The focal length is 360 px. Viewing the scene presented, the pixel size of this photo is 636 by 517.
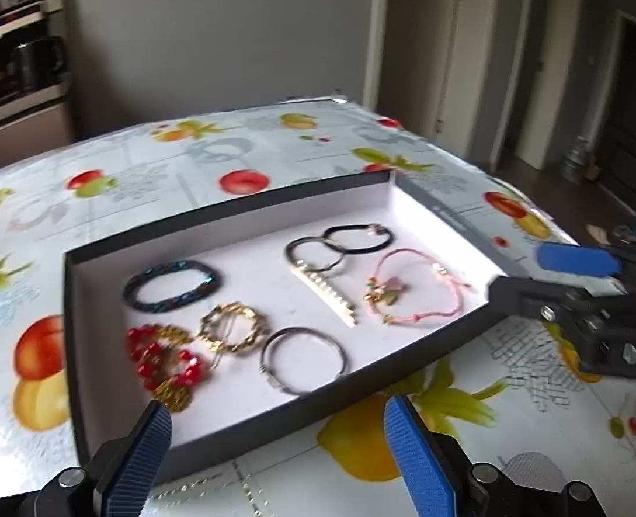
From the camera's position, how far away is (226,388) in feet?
0.616

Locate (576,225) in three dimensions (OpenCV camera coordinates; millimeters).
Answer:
(1831, -306, 2064)

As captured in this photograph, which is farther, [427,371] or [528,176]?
[528,176]

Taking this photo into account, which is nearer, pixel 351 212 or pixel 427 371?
pixel 427 371

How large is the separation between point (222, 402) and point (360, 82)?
174.1 cm

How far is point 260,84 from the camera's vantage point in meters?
1.389

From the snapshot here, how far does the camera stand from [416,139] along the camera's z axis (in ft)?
1.806

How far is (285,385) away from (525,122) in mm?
3491

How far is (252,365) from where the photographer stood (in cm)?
20.2

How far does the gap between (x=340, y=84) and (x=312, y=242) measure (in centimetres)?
151.9

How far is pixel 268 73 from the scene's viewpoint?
54.24 inches

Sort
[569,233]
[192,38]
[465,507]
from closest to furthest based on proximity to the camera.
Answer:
[465,507], [192,38], [569,233]

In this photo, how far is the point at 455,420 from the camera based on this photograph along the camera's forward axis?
18.6 cm

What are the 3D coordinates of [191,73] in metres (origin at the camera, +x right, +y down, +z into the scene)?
(-0.464, -0.742, 1.219)

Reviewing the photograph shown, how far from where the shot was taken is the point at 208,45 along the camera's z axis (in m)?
1.183

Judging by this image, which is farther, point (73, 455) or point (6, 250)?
point (6, 250)

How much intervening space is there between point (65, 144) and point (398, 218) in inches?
38.68

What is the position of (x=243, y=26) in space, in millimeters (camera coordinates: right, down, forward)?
(-263, -939, 1200)

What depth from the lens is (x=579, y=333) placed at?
0.356 ft

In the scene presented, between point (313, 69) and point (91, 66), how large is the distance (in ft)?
3.025

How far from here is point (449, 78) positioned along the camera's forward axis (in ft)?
6.934

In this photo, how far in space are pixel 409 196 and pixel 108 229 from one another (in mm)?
288

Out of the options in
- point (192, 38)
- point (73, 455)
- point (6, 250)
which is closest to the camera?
point (73, 455)
